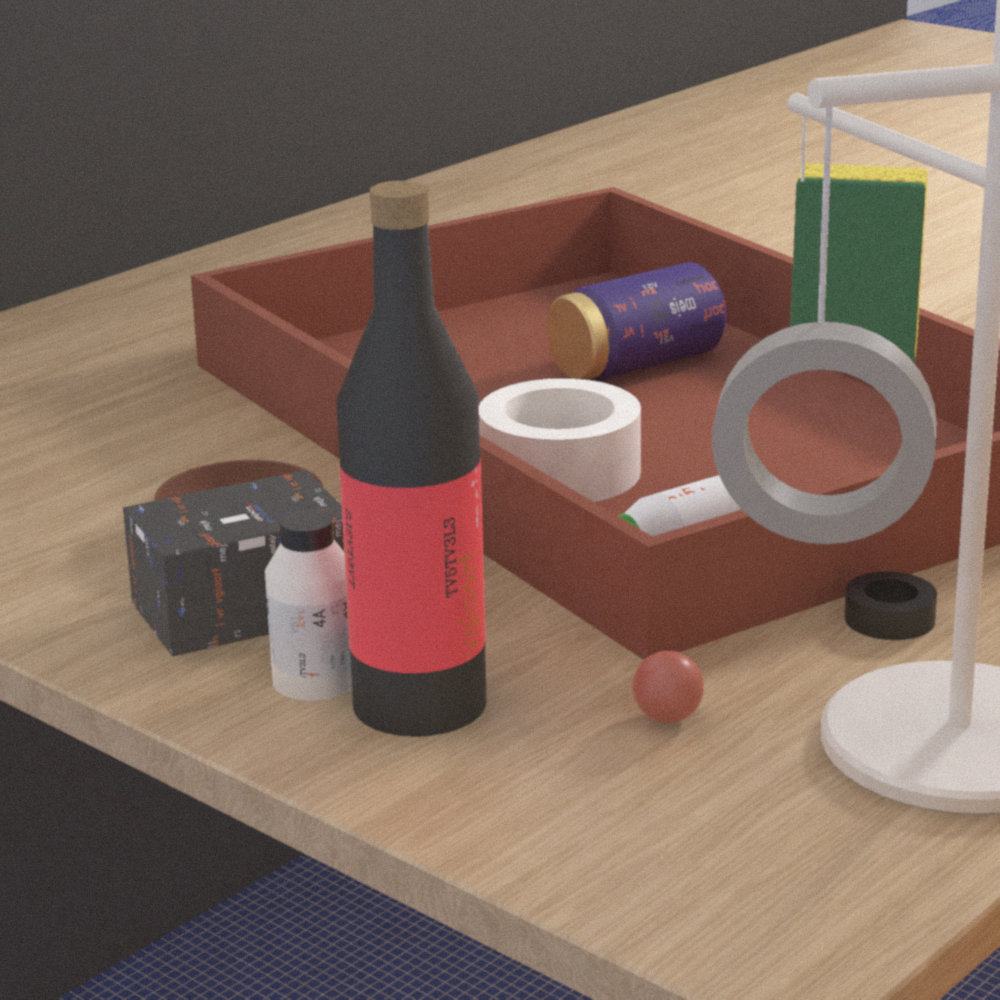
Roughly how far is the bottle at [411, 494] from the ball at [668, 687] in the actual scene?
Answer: 0.18m.
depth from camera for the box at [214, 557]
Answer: 1.34m.
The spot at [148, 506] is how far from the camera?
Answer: 1.39m.
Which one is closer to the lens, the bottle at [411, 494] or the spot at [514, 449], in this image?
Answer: The bottle at [411, 494].
